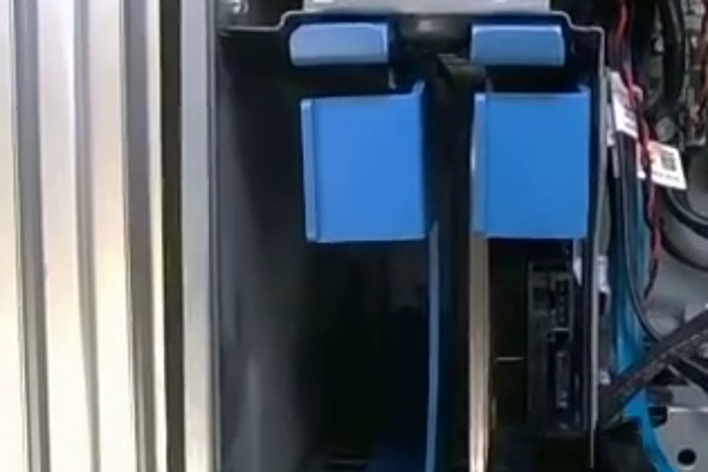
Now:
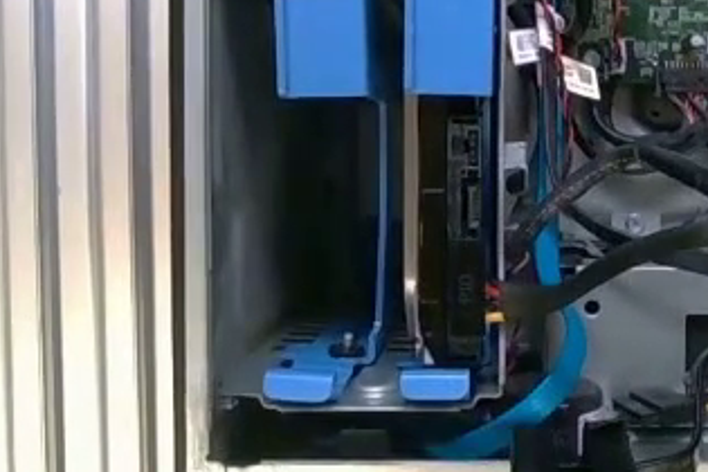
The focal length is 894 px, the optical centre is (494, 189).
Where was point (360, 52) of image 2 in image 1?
[414, 181]
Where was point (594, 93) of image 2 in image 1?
[679, 181]
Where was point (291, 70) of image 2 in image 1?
[323, 207]
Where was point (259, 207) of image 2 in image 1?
[279, 344]
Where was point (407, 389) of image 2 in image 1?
out of view
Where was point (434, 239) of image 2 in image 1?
[511, 420]
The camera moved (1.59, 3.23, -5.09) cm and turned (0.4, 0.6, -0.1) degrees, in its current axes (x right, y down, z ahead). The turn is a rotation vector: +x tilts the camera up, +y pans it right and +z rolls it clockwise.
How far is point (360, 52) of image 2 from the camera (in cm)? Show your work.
Match in image 1: (414, 181)
Lens distortion: small
Corrected for the turn = (414, 181) rotated by (-0.4, -0.6, 0.1) degrees = (405, 187)
Parallax in y = 187 - 52 = 135 px
Pixels from centre = 187 - 189 = -2 px
Depth = (focal length * move down - pixels from centre * move ahead) / parallax = (894 * 3.23 - (-2) * (-5.09)) / 135 = (2887.62 - 10.18) / 135 = 2877.44 / 135 = 21.3 cm
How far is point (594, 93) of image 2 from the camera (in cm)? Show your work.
Match in image 1: (679, 181)
Lens distortion: small
Corrected for the turn = (679, 181) rotated by (-0.4, -0.6, 0.1) degrees = (669, 188)
Parallax in y = 188 - 93 = 95 px
Pixels from centre = 188 - 189 = -1 px
Depth = (focal length * move down - pixels from centre * move ahead) / parallax = (894 * 3.23 - (-1) * (-5.09)) / 95 = (2887.62 - 5.09) / 95 = 2882.53 / 95 = 30.3 cm
